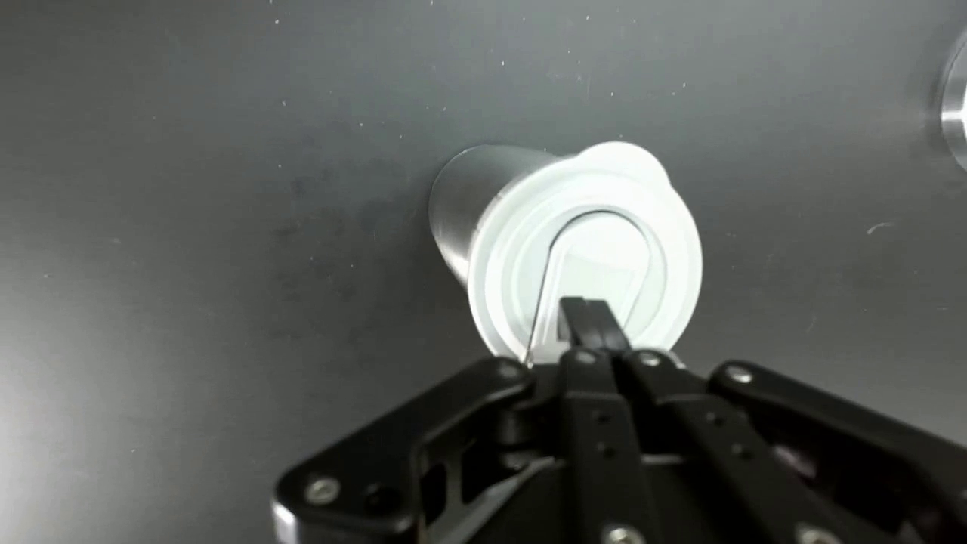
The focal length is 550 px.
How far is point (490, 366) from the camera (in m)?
0.121
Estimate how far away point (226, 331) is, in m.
0.423
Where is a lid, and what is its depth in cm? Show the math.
Pixel: (589, 224)
Opposite edges: (470, 256), (699, 241)
Size in the image = sqrt((699 - 470)^2 + (256 - 241)^2) = 229 px
Actual size: about 8.6 cm
Distance from the camera = focal length * actual size / size in the image = 550 * 8.6 / 229 = 20.7 cm
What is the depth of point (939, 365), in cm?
53.4
